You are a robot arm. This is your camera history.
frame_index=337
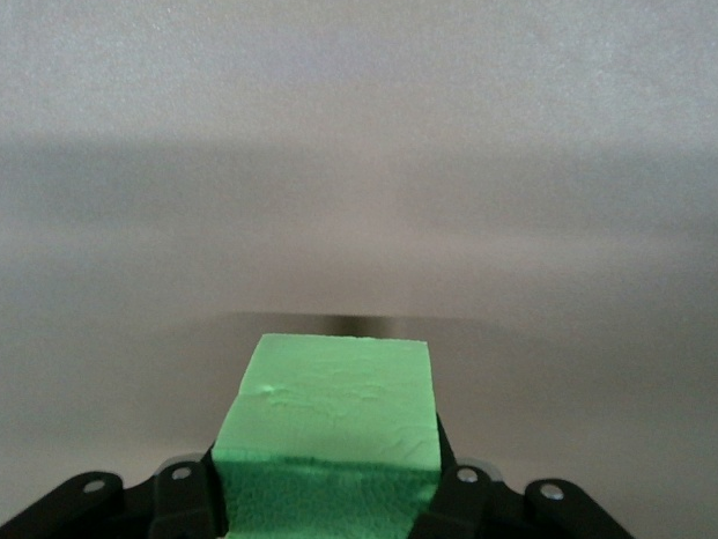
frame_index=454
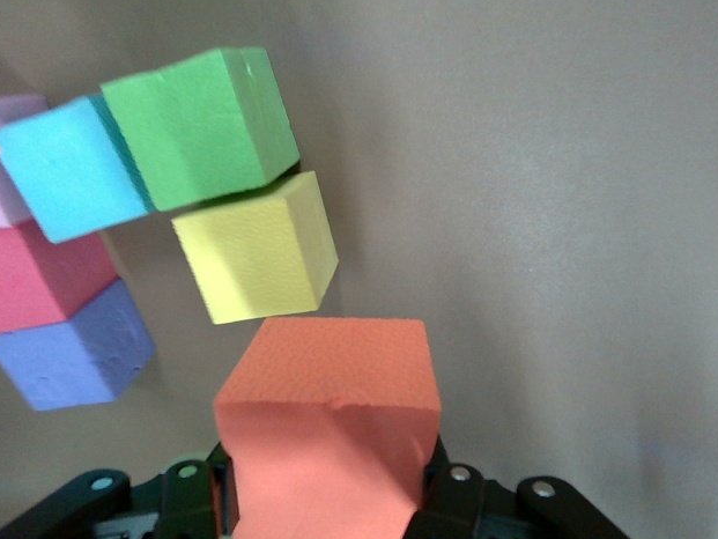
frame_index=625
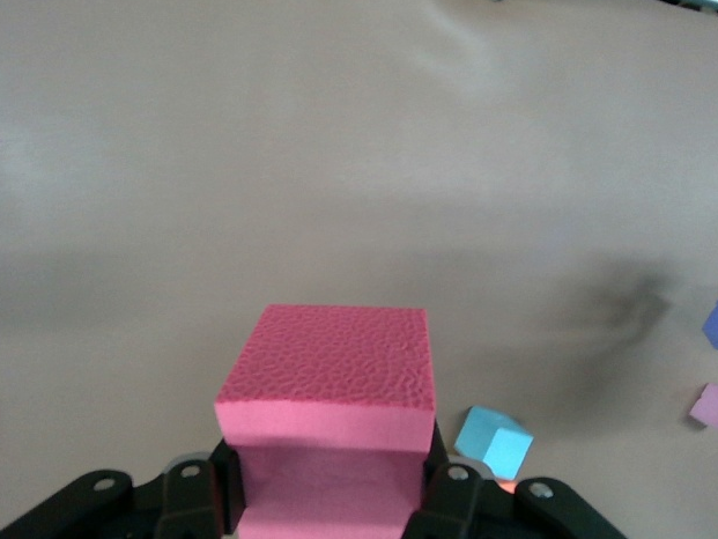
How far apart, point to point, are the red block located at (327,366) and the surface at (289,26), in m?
0.418
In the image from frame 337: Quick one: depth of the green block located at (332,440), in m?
0.122
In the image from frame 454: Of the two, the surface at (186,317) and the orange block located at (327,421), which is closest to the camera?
orange block located at (327,421)
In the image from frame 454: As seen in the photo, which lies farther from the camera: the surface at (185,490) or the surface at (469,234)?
surface at (469,234)
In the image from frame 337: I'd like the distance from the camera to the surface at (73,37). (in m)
0.164
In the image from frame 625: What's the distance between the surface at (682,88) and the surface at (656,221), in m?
0.178
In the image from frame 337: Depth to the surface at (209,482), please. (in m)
0.117
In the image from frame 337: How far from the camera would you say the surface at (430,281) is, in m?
0.189
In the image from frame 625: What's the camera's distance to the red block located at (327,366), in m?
0.130
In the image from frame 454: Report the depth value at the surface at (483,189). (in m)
0.255
